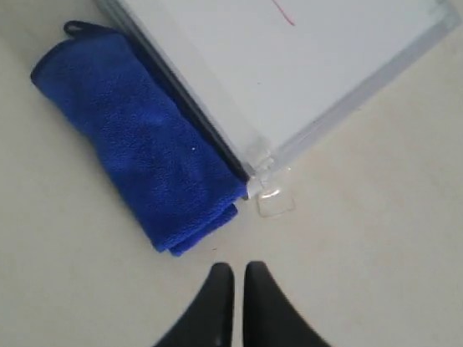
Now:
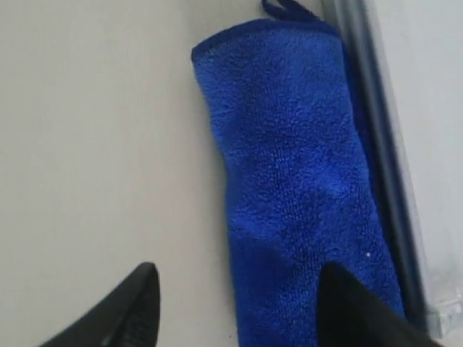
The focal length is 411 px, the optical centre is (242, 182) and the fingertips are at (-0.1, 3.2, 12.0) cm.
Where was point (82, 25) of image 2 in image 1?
out of view
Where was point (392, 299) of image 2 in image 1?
[218, 166]
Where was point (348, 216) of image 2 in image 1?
[170, 132]
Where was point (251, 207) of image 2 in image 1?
[111, 151]
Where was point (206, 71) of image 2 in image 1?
[44, 84]
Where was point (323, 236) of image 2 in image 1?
[158, 147]
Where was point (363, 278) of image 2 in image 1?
[196, 162]
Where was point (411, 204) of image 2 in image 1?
[205, 111]
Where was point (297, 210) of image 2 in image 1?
[136, 139]
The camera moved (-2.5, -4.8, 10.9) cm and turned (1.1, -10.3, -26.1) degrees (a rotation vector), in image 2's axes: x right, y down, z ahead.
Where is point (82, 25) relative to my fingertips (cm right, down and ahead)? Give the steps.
In image 1: out of view, so can't triangulate
Depth by eye ≈ 18.6 cm
Right of the camera = (x - centre x) × depth / focal length = (82 - 242) × 18.6 / 411 = -7.2 cm
Down from the camera = (y - centre y) × depth / focal length = (25 - 182) × 18.6 / 411 = -7.1 cm
Offset = (right, down, depth) - fingertips = (-7.2, -7.1, 18.6) - (-0.1, 3.2, 12.0) = (-7.1, -10.3, 6.6) cm
If I closed now, would that point be between the fingertips? no
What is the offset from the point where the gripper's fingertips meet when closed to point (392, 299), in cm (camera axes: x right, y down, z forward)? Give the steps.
In image 1: (218, 166)
Lens distortion: small
With the camera's turn undone = (218, 166) rotated by (-1.1, 10.3, 26.1) degrees = (297, 181)
Shift in y = 181 - 299 = -118 px
Pixels from centre = 181 - 182 = -1 px
Depth = (focal length × move down - pixels from centre × move ahead) / shift = (411 × (-4.8) - (-1) × 10.9) / (-118) = (-1972.8 - (-10.9)) / (-118) = -1961.9 / (-118) = 16.6 cm
Right of the camera = (x - centre x) × depth / focal length = (392 - 242) × 16.6 / 411 = 6.1 cm
Down from the camera = (y - centre y) × depth / focal length = (299 - 182) × 16.6 / 411 = 4.7 cm
Offset = (right, down, depth) - fingertips = (6.1, 4.7, 16.6) - (-0.1, 3.2, 12.0) = (6.2, 1.5, 4.6) cm
If I closed now, would that point be between the fingertips? no
